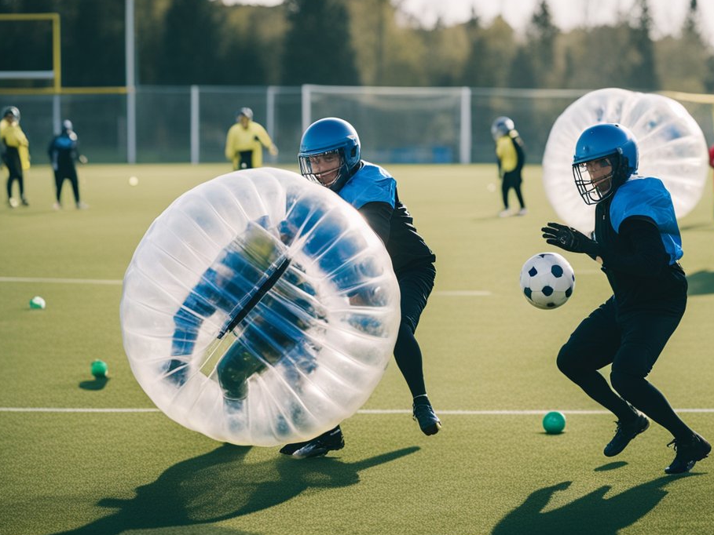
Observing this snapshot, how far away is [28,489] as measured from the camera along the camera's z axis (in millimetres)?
6610

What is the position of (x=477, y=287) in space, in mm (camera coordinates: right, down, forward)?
(1598, 266, 15031)

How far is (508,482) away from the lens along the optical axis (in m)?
6.67

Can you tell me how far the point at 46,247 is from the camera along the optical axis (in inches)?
772

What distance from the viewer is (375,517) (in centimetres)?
607

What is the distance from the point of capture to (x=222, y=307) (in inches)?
234

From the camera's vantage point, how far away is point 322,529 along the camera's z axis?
231 inches

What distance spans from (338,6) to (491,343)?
68.2 m

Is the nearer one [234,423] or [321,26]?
[234,423]

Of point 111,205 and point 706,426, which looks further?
point 111,205

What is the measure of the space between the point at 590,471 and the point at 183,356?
2612 millimetres

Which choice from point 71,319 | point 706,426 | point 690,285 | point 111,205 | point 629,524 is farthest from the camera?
point 111,205

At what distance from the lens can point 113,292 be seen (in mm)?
14603

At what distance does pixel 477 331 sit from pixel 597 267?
5.76 meters

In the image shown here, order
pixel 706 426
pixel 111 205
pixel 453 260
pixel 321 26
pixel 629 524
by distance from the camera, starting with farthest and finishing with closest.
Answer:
pixel 321 26 > pixel 111 205 > pixel 453 260 > pixel 706 426 > pixel 629 524

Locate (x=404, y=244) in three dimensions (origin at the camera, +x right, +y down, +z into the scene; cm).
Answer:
(32, -15, 755)

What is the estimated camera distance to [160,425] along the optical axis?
8087mm

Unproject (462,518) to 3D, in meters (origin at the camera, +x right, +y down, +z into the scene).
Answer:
(0.56, 1.34, 6.05)

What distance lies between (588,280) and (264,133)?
1393 centimetres

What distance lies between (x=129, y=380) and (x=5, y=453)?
2.23 meters

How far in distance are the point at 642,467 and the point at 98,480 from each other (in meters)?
3.30

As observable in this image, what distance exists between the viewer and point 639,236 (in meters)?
6.49

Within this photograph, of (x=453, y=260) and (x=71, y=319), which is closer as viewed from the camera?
(x=71, y=319)
